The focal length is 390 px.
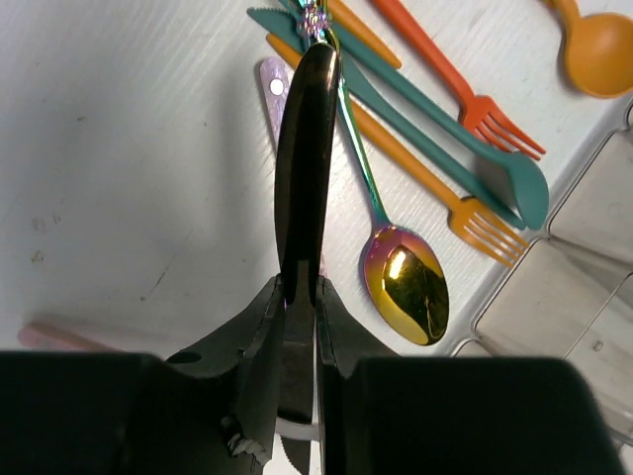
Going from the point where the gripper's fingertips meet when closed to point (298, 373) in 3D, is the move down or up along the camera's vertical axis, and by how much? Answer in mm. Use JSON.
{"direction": "down", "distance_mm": 30}

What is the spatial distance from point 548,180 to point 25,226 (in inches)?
10.86

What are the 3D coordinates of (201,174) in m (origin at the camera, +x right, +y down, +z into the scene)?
(-0.053, -0.032, 0.179)

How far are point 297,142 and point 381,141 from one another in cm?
8.5

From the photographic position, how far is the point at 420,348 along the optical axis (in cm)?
24.7

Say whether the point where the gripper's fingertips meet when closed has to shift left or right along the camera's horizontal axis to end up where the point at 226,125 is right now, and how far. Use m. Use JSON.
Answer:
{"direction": "left", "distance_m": 0.035}

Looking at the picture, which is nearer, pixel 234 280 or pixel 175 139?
pixel 175 139

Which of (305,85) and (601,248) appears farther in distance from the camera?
(601,248)

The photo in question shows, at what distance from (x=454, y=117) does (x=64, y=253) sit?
202 mm

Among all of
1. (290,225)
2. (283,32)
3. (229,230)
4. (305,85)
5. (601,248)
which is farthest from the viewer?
(601,248)

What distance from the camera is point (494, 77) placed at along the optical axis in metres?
0.201

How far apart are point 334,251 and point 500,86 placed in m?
0.125

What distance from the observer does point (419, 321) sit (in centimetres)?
20.6

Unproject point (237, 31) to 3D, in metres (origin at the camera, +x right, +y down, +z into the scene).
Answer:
(-0.034, -0.091, 0.165)

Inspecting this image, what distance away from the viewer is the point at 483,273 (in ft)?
0.787

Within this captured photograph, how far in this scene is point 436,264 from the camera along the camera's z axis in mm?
206

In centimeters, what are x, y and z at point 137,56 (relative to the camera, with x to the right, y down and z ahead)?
(-7.4, -7.7, 15.8)

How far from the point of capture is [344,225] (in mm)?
206

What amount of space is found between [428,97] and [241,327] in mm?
157

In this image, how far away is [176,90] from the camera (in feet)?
0.544

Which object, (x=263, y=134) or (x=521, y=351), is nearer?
(x=263, y=134)

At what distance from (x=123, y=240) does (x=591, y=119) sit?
0.873 ft

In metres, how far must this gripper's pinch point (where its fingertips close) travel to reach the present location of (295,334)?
0.019

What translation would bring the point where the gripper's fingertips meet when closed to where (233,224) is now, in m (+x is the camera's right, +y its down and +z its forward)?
(-0.034, -0.026, 0.041)

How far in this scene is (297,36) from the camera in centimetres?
17.0

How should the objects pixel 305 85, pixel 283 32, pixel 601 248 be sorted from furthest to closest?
pixel 601 248
pixel 283 32
pixel 305 85

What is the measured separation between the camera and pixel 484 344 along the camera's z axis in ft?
0.838
